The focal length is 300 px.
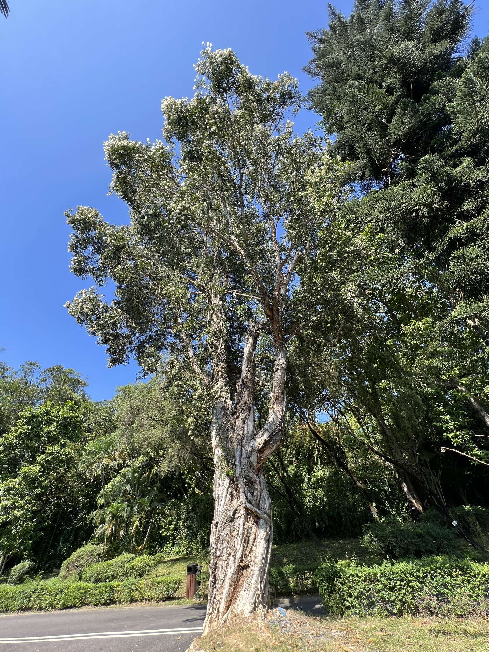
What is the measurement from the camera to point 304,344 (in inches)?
365

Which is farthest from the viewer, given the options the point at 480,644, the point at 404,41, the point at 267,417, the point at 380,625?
the point at 267,417

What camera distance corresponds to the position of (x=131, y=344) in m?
9.37

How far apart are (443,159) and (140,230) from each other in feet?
25.3

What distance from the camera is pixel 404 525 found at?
7188 millimetres

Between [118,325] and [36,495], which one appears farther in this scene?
[36,495]

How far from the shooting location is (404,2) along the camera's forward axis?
6.86m

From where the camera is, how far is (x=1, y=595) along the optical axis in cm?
955

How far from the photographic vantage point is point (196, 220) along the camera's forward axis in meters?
7.52

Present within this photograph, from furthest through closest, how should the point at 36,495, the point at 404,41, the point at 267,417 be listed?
the point at 36,495 → the point at 267,417 → the point at 404,41

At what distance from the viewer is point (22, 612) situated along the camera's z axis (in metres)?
9.36

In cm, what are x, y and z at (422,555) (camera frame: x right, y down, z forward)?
(364, 470, 618)

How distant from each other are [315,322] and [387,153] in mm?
4292

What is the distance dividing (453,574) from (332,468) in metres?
8.87

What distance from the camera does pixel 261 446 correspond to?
18.7ft

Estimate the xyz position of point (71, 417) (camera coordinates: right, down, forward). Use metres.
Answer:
(-8.72, 4.63, 15.25)

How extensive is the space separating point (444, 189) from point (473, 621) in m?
6.64

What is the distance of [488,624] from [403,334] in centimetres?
562

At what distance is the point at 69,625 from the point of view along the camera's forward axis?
725 centimetres

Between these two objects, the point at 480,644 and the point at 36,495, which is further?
the point at 36,495

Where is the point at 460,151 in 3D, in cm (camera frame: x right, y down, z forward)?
(401, -326, 562)

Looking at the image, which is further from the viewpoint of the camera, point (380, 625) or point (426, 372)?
point (426, 372)

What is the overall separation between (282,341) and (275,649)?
4929 millimetres
